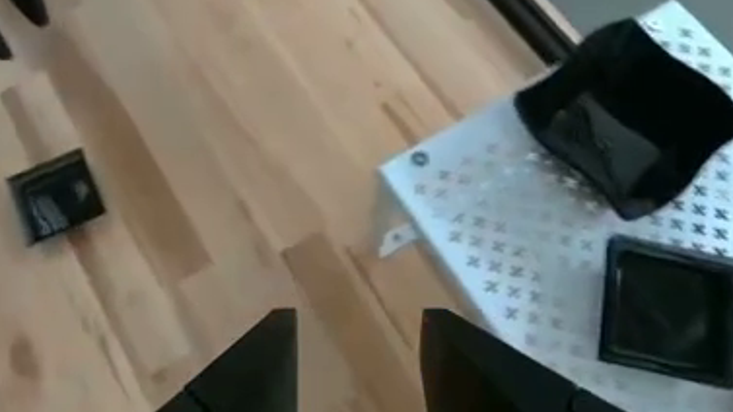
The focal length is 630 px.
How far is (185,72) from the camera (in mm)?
530

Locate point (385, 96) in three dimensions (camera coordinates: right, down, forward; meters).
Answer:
(0.015, -0.091, 0.532)

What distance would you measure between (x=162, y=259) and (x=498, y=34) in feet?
1.119

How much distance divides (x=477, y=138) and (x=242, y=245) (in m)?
0.204

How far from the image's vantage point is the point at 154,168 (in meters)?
0.495

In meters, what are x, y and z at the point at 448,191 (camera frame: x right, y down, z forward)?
(0.043, -0.008, 0.350)

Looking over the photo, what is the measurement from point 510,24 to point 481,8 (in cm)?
2.9

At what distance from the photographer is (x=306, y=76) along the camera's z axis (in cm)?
53.5

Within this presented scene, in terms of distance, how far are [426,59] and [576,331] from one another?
0.296m

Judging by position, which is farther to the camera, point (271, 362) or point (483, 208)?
point (483, 208)

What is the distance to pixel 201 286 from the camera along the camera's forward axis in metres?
0.461

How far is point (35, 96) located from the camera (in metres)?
0.513

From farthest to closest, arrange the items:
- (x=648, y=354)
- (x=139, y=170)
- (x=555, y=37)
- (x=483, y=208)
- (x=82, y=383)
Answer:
(x=555, y=37), (x=139, y=170), (x=82, y=383), (x=483, y=208), (x=648, y=354)

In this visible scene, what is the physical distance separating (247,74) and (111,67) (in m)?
0.119

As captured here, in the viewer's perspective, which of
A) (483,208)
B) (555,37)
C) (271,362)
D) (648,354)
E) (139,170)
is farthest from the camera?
(555,37)

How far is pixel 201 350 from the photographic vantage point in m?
0.443

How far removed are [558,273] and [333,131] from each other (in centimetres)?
24.1

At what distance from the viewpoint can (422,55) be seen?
1.801 ft

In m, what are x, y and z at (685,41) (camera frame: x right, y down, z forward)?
(0.189, -0.098, 0.396)

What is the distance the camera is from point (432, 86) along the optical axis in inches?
21.17

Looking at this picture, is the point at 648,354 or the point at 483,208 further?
the point at 483,208

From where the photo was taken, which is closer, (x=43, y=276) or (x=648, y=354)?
(x=648, y=354)

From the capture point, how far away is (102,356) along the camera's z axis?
1.432 feet
